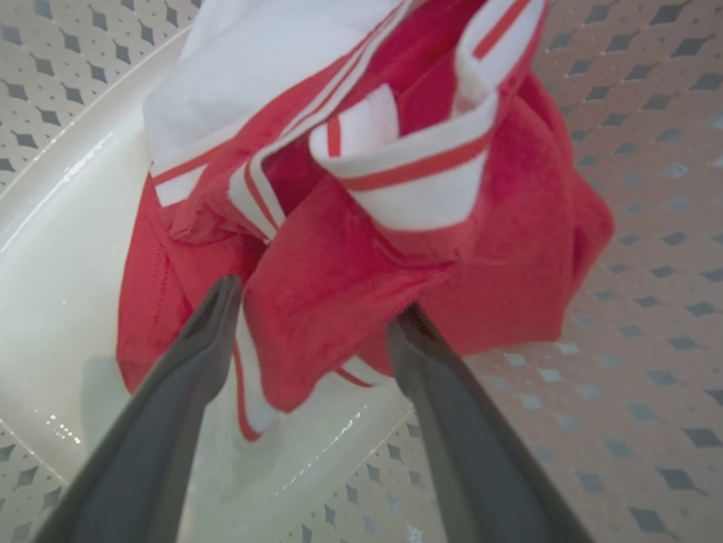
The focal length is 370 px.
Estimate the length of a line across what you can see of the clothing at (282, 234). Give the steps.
Physical span: about 16.4 cm
Endpoints: (123, 288), (568, 139)
Span in the image = sqrt((568 - 123)^2 + (288 - 139)^2) = 469 px
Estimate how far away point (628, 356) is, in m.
0.112
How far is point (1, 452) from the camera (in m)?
0.131
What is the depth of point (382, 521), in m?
0.134
